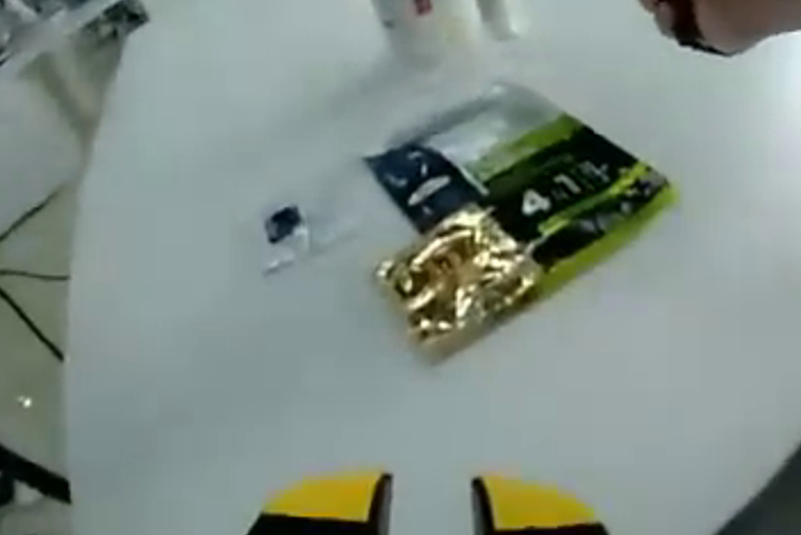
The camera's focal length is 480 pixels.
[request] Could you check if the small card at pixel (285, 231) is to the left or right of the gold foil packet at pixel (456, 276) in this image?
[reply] left
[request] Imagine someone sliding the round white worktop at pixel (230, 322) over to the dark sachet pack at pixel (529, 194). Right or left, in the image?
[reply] right
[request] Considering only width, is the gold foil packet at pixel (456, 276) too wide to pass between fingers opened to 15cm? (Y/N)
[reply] N
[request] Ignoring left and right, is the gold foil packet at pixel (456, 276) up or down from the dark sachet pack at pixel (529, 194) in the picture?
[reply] down
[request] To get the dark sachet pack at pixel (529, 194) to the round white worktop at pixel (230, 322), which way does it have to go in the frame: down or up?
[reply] down
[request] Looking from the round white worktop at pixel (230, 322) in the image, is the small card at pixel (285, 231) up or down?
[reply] up
